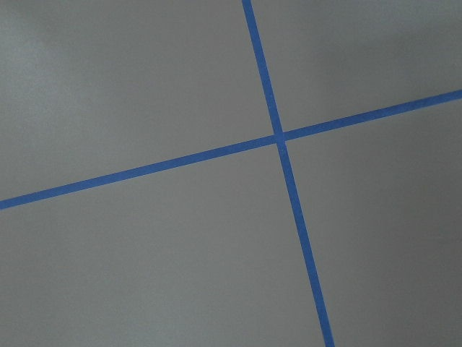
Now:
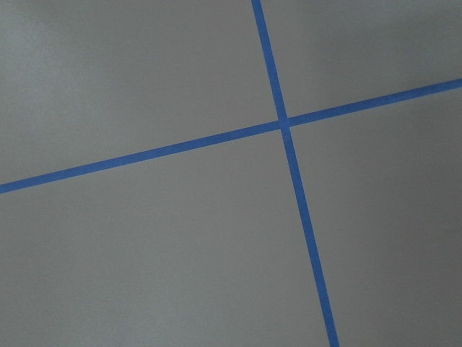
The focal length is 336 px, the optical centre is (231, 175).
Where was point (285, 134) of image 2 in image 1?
[281, 148]
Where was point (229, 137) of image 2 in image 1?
[226, 152]
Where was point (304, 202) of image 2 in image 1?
[301, 214]
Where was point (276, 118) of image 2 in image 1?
[272, 133]
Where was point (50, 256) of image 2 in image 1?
[50, 271]
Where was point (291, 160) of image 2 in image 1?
[287, 173]
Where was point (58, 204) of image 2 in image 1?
[58, 219]
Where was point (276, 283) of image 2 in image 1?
[274, 296]
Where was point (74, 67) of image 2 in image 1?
[74, 85]
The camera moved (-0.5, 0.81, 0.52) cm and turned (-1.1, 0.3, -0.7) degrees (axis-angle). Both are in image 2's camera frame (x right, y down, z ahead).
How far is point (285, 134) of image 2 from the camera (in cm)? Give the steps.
Same point in image 1: (281, 148)
Lens distortion: small
With the camera's turn undone = (281, 148) rotated by (1.1, -0.3, 0.7) degrees = (280, 142)
Disparity in y = 142 - 134 = 8 px, too small to triangulate
Depth ≈ 37.1 cm
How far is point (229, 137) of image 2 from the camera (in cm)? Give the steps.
Same point in image 1: (226, 152)
Lens distortion: small
With the camera's turn undone = (226, 152) rotated by (1.1, -0.3, 0.7) degrees = (225, 145)
Disparity in y = 145 - 137 = 8 px, too small to triangulate
Depth ≈ 37.4 cm
